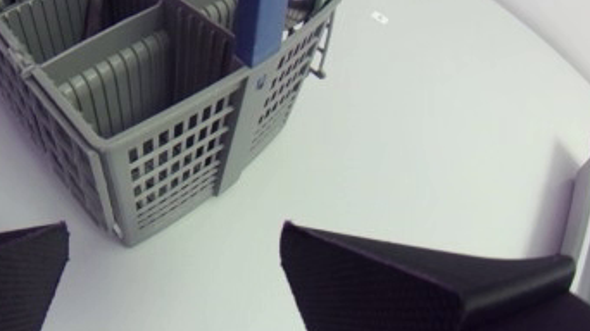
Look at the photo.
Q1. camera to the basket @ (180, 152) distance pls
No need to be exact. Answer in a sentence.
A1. Measured from the camera, the basket @ (180, 152) is 158 millimeters away.

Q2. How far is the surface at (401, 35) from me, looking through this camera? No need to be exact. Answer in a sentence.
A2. The estimated depth of the surface at (401, 35) from the camera is 397 millimeters.

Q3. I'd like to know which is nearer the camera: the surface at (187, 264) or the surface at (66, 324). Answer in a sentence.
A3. In the depth comparison of the surface at (187, 264) and the surface at (66, 324), the closer one is the surface at (66, 324).

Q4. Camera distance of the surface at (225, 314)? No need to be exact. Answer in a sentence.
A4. In this image, the depth of the surface at (225, 314) is roughly 210 millimeters.

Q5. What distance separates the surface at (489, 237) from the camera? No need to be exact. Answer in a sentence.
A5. Seen from the camera, the surface at (489, 237) lies at a depth of 292 millimeters.

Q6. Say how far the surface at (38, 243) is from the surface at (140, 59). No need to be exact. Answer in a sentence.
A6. Measured point to point, the surface at (38, 243) and the surface at (140, 59) are 123 millimeters apart.

